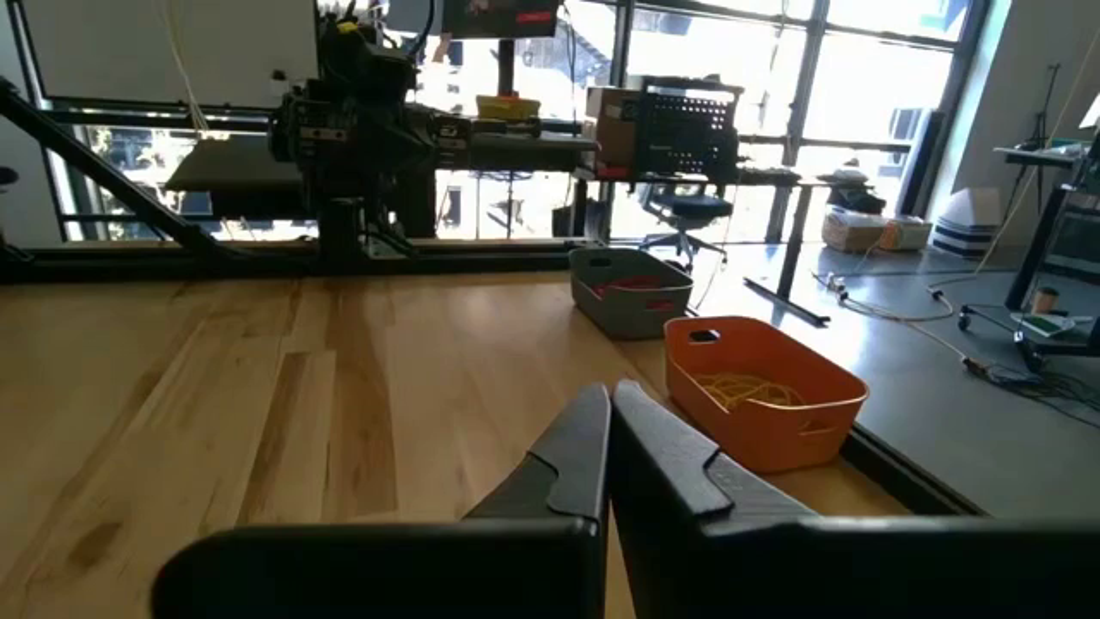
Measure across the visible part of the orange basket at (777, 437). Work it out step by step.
True span ~ 15.3 cm
Opposite edges: (665, 341), (840, 444)
Span in pixels = sqrt((840 - 665)**2 + (444 - 341)**2) = 203 px
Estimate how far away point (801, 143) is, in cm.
419.8
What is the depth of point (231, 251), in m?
0.668
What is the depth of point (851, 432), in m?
0.412
